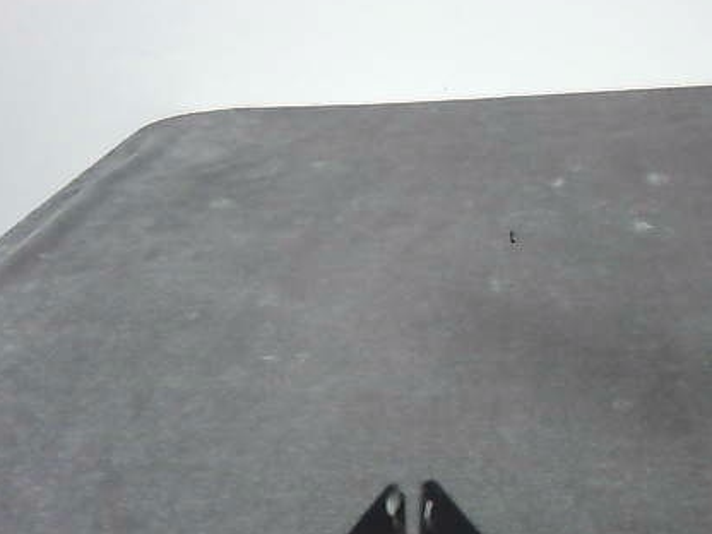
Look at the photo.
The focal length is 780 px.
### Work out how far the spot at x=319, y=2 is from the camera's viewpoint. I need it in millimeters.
~686 mm

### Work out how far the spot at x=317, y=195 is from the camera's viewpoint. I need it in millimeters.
~550 mm

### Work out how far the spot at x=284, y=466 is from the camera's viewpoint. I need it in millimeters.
~310 mm

